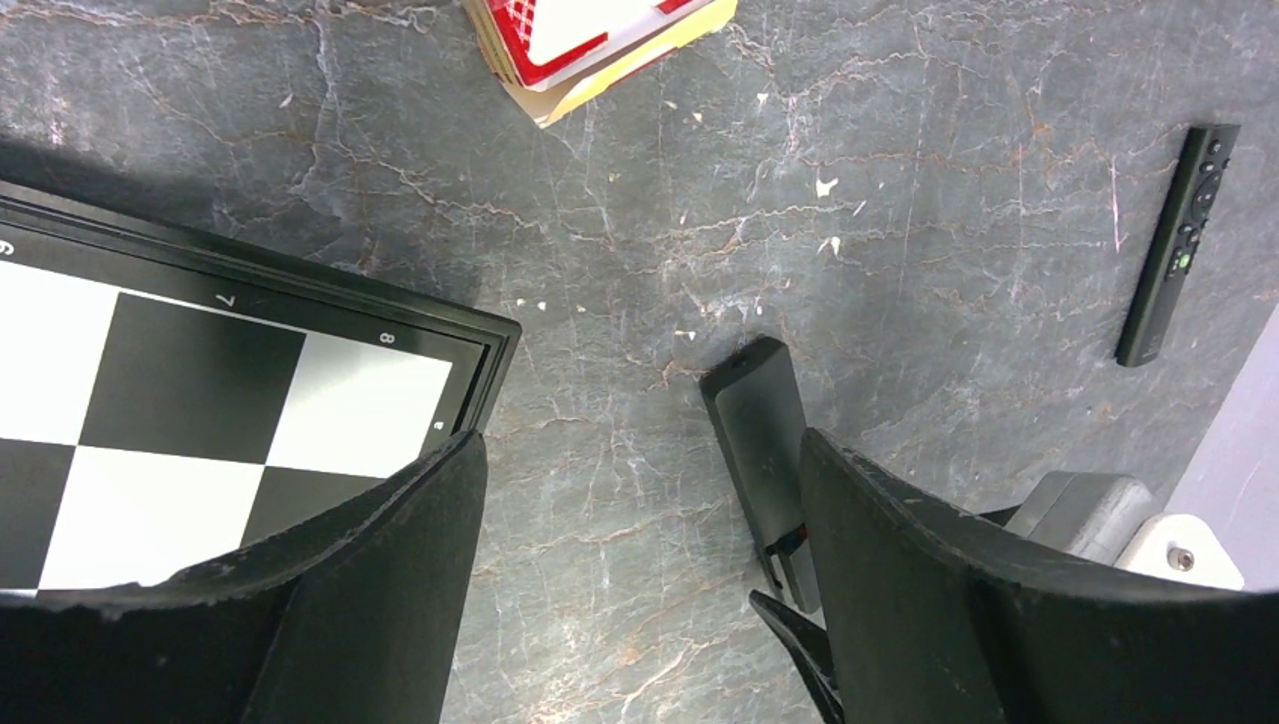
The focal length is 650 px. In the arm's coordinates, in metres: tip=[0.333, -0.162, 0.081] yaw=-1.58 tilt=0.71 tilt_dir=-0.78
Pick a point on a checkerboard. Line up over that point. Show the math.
Checkerboard: at (201, 421)
Spot straight below the gripper: (526, 348)
Gap right in the picture ≈ -0.085 m
Gap up in the picture ≈ 0.007 m (measured in the arm's xy plane; from this camera angle, the point appears below the landing spot)
Picture right, in the arm's axes = (cos(yaw), sin(yaw)) = (cos(-1.58), sin(-1.58)) = (-0.009, -1.000)
Picture up, in the arm's axes = (-sin(yaw), cos(yaw)) = (1.000, -0.009)
Move = gap right × picture right + gap up × picture up = -0.085 × (-0.009, -1.000) + 0.007 × (1.000, -0.009) = (0.008, 0.085) m
Goal = tip + move = (0.333, -0.162) + (0.008, 0.085) = (0.341, -0.077) m
Distance to move = √(0.008² + 0.085²) = 0.085 m
Lined up before moving (within 0.02 m)? 0.085 ≥ 0.02, so no
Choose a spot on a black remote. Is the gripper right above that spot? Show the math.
Black remote: at (1210, 139)
Spot straight below the gripper: (526, 348)
Gap right in the picture ≈ 0.410 m
Gap up in the picture ≈ 0.049 m
Picture right, in the arm's axes = (cos(yaw), sin(yaw)) = (cos(-1.58), sin(-1.58)) = (-0.009, -1.000)
Picture up, in the arm's axes = (-sin(yaw), cos(yaw)) = (1.000, -0.009)
Move = gap right × picture right + gap up × picture up = 0.410 × (-0.009, -1.000) + 0.049 × (1.000, -0.009) = (0.045, -0.410) m
Goal = tip + move = (0.333, -0.162) + (0.045, -0.410) = (0.378, -0.572) m
Distance to move = √(0.045² + (-0.410)²) = 0.412 m
Lined up (within 0.02 m)? 0.412 ≥ 0.02, so no
